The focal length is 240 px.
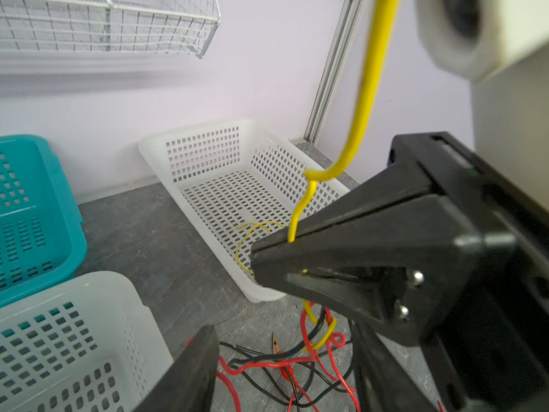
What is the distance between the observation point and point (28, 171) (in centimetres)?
37.7

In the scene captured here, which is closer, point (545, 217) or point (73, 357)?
point (545, 217)

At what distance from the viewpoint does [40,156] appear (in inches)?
13.77

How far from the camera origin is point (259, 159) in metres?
0.560

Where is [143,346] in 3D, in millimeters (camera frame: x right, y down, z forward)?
(-116, 117, 220)

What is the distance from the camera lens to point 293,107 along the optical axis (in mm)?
687

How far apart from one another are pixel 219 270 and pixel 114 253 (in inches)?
6.41

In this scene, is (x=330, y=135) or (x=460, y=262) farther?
(x=330, y=135)

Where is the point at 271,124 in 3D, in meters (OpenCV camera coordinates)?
(-0.006, -0.214, 0.670)

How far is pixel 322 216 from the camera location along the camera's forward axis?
101mm

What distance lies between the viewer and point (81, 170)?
17.25 inches

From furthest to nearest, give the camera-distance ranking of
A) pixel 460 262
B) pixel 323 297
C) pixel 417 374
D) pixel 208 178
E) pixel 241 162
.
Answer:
pixel 241 162 → pixel 208 178 → pixel 417 374 → pixel 323 297 → pixel 460 262

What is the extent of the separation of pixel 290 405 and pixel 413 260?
30.0 centimetres

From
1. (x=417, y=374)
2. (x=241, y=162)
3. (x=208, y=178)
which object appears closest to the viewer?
(x=417, y=374)

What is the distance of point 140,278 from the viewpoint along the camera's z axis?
0.364 meters

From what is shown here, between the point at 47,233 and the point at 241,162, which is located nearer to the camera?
the point at 47,233

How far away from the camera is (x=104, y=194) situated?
47.3cm

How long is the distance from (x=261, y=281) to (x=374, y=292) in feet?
0.176

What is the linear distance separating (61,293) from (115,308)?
0.047 metres

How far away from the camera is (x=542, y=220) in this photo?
71mm

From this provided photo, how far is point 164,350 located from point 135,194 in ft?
1.082

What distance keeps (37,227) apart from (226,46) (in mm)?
430

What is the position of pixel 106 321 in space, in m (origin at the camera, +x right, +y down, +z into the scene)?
(-0.182, 0.117, 0.269)
